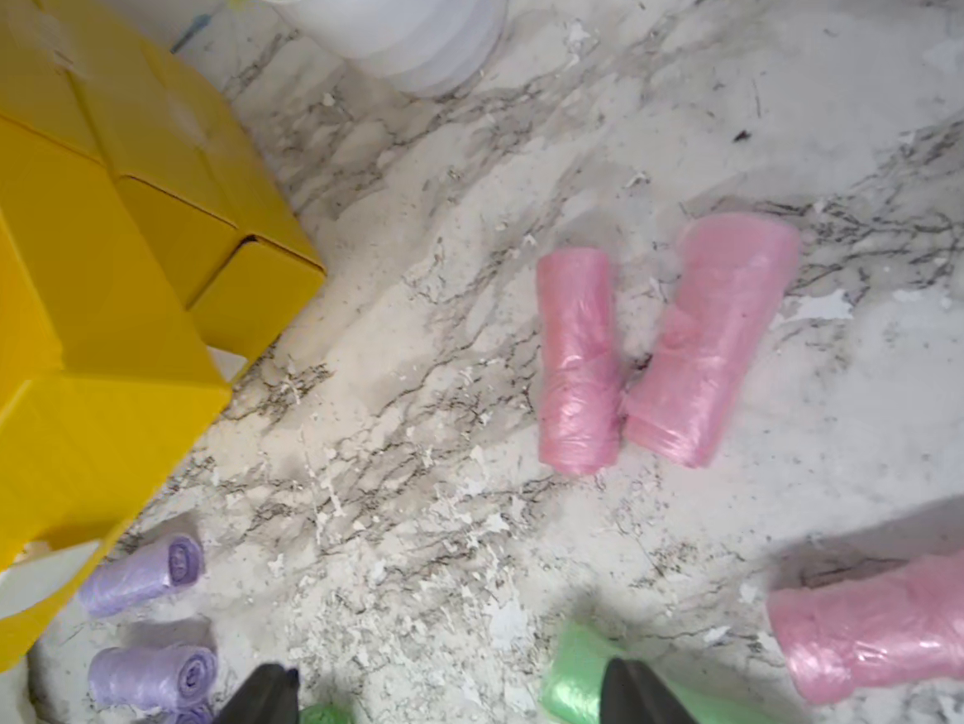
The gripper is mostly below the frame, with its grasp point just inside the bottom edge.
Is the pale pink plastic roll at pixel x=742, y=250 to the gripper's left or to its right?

Right

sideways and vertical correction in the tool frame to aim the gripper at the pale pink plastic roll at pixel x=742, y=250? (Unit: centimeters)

12.7cm to the right and 3.0cm up

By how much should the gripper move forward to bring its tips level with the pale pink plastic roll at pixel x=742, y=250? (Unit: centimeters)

17.1cm

